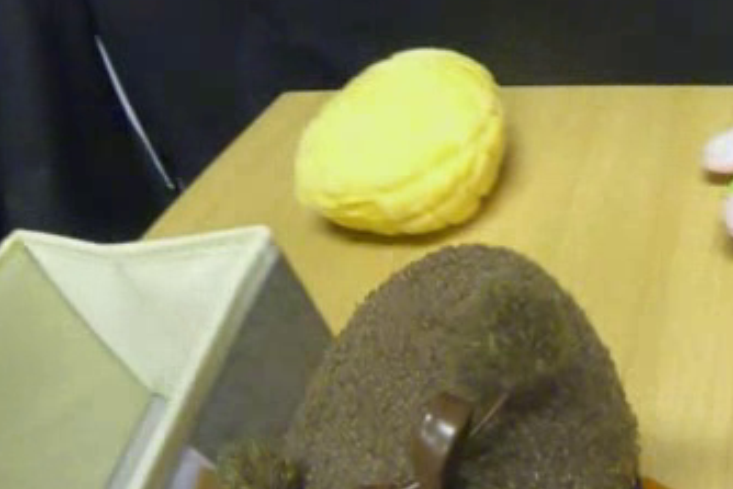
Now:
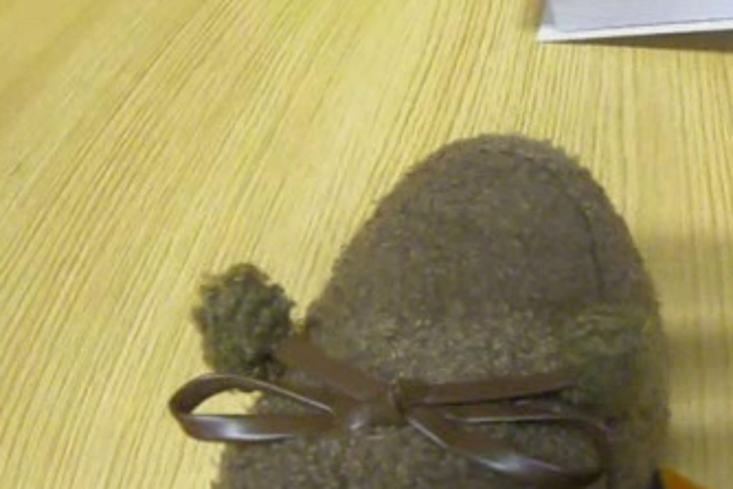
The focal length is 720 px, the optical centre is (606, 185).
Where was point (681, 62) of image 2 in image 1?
out of view
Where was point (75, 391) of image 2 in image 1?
out of view
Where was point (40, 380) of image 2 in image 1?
out of view
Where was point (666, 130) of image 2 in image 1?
out of view
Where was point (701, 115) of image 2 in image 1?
out of view
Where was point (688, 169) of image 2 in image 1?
out of view
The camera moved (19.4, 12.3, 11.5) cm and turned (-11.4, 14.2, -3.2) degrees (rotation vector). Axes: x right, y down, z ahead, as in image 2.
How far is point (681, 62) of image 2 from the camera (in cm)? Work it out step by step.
In image 1: out of view, so can't triangulate
Estimated depth ~ 30.0 cm
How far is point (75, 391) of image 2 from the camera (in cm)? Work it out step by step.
In image 1: out of view, so can't triangulate
Estimated depth ~ 17.5 cm
